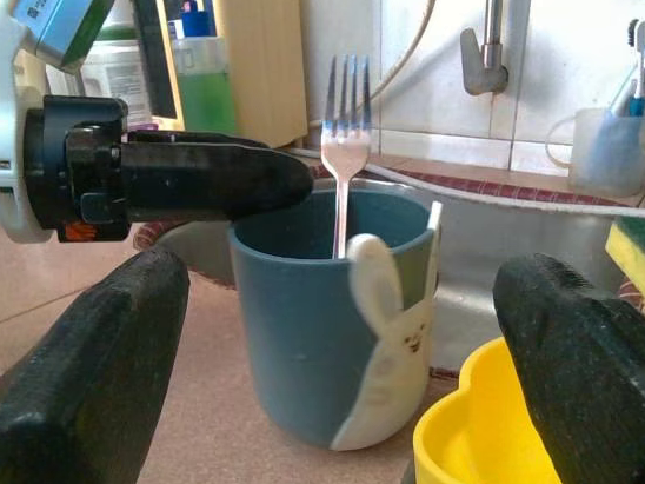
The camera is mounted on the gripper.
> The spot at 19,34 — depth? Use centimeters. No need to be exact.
16 centimeters from the camera.
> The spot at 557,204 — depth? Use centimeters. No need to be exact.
48 centimeters from the camera.
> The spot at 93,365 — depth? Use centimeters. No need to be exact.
6 centimeters from the camera.
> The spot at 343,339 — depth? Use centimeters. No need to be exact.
17 centimeters from the camera.
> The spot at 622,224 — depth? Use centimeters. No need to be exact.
36 centimeters from the camera.
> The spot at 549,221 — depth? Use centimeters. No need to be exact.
49 centimeters from the camera.
